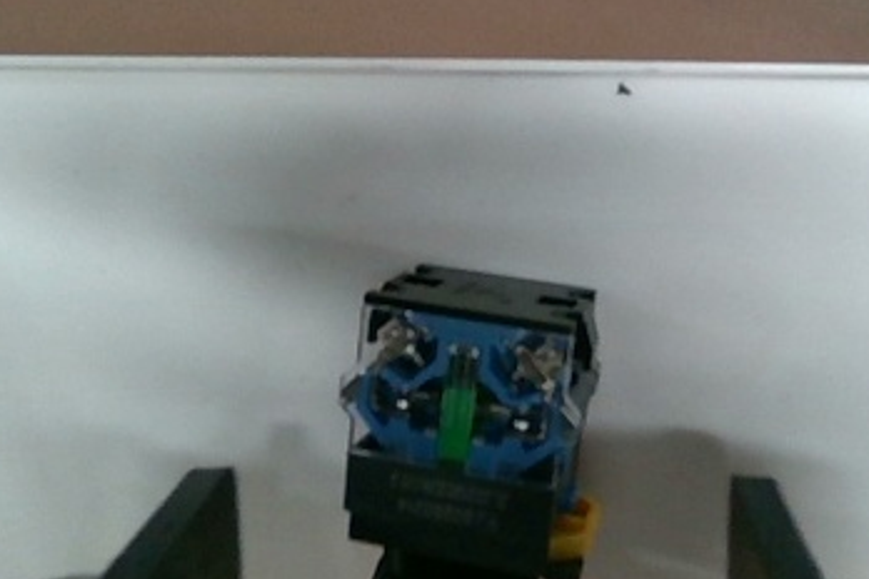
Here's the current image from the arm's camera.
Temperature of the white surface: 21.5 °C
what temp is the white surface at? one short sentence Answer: The white surface is at 21.5 °C.
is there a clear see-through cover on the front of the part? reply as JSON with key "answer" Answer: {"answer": "yes"}
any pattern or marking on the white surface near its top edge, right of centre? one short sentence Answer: There is a small dark speck on the otherwise plain white surface.
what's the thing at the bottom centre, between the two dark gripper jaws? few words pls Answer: an electrical switch contact block
